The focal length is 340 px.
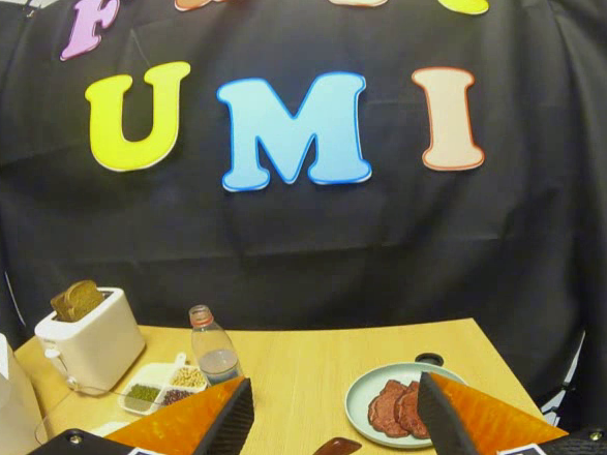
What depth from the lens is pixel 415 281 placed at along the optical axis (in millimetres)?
756

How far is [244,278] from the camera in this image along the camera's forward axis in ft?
2.578

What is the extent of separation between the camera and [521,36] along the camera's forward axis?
24.37 inches

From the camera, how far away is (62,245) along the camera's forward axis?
0.800 metres

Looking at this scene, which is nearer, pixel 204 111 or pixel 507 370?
pixel 507 370

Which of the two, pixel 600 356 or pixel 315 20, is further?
pixel 315 20

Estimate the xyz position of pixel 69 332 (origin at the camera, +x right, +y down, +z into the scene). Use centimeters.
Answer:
(-40.0, 19.2, 43.1)

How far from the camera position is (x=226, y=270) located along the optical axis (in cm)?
78.6

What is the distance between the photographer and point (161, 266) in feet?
2.619

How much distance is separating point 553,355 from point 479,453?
0.867 metres

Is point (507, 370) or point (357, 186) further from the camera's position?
point (357, 186)

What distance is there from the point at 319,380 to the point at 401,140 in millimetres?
592

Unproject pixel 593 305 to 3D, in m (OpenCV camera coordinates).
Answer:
(0.640, 0.194, 0.511)

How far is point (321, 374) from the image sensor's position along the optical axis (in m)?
0.523

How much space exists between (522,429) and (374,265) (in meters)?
0.693

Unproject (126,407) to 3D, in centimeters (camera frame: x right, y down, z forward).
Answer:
(-31.6, 34.5, 43.4)

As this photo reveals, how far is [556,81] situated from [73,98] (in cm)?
132.9

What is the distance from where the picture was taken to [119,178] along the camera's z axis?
76.8 cm

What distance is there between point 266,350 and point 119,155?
650mm

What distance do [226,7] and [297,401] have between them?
1.020 m

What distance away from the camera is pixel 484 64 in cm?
66.0
